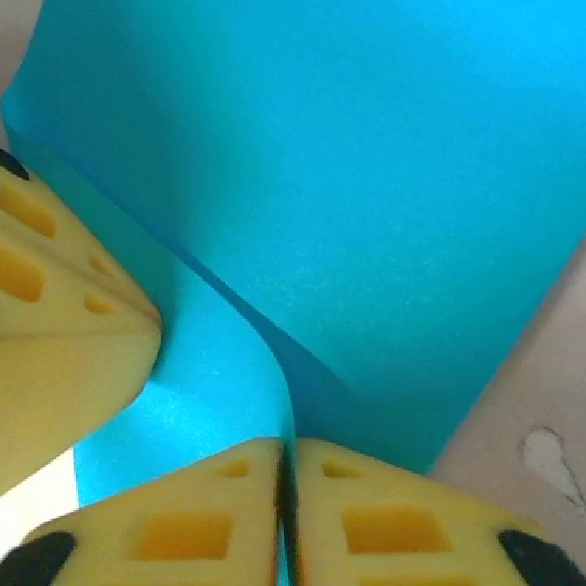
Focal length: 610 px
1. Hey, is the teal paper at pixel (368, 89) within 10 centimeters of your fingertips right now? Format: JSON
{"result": true}
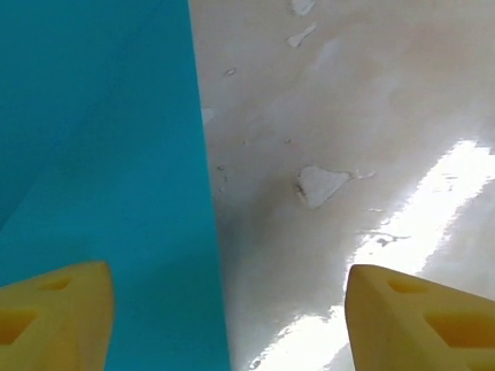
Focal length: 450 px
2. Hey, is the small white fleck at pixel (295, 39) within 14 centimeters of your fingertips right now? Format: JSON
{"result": true}
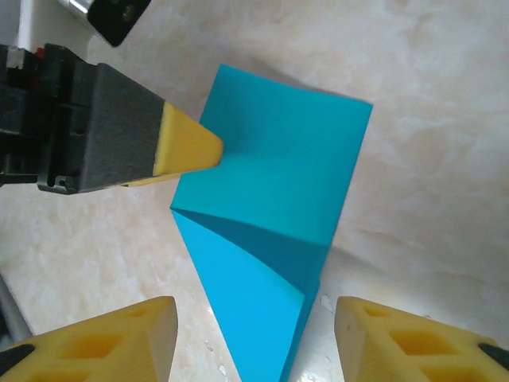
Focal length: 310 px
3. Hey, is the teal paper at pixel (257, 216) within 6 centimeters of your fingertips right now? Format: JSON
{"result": false}
